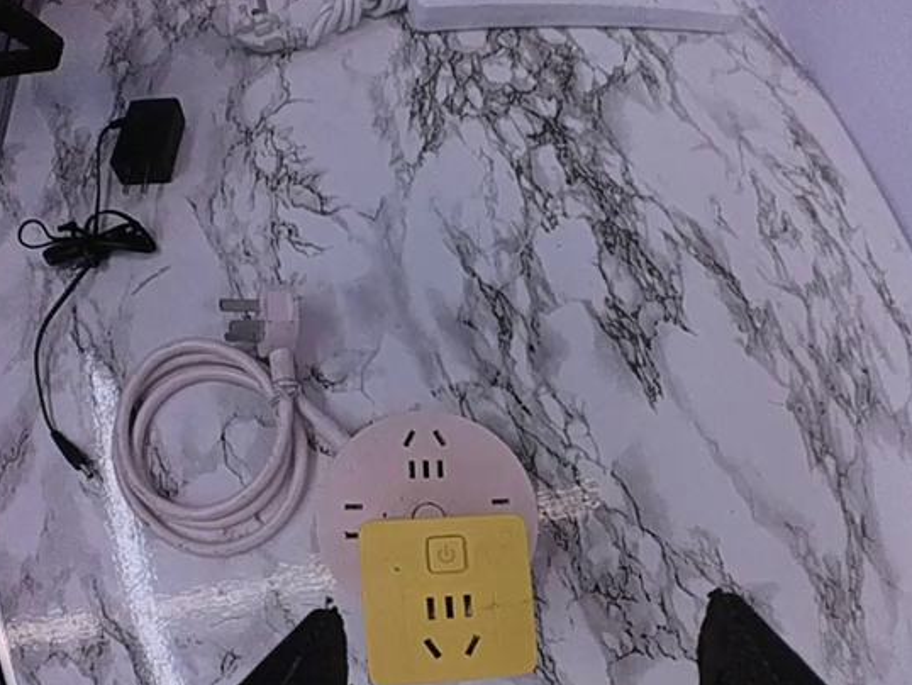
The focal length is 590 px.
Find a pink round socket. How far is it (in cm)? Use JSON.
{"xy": [416, 465], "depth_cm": 25.7}
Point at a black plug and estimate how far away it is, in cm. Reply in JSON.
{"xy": [153, 126], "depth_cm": 28.8}
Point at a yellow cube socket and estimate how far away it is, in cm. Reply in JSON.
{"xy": [446, 584], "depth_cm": 18.7}
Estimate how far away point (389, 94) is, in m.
0.362
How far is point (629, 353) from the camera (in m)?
0.334
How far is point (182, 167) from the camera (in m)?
0.310
